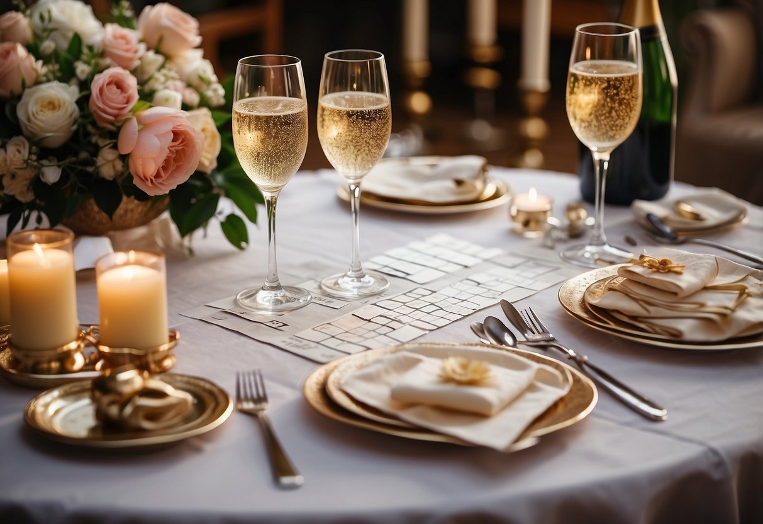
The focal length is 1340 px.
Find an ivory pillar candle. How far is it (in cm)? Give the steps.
Position in the image: (41, 289)
Endpoints: (39, 230), (44, 348)
Size in the image = √((44 - 39)² + (348 - 230)²) = 118 px
Real size ≈ 9.7 cm
Distance from the camera = focal length × real size / size in the image = 1340 × 9.7 / 118 = 110.2 cm
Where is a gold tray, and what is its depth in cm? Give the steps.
Position in the image: (365, 414)
Endpoints: (303, 393), (594, 402)
Size in the image = √((594 - 303)² + (402 - 393)²) = 291 px
Real size ≈ 22.9 cm
Distance from the camera = focal length × real size / size in the image = 1340 × 22.9 / 291 = 105.5 cm
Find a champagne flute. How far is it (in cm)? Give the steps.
Position in the image: (272, 153)
Endpoints: (269, 54), (274, 311)
Size in the image = √((274 - 269)² + (311 - 54)²) = 257 px
Real size ≈ 24.0 cm
Distance from the camera = focal length × real size / size in the image = 1340 × 24.0 / 257 = 125.1 cm
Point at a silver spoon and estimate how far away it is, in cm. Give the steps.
Position in the image: (586, 368)
Endpoints: (485, 320), (667, 414)
Size in the image = √((667 - 485)² + (414 - 320)²) = 205 px
Real size ≈ 16.9 cm
Distance from the camera = focal length × real size / size in the image = 1340 × 16.9 / 205 = 110.5 cm
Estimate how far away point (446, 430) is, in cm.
100.7
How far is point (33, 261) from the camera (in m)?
1.103
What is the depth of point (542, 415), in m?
1.046
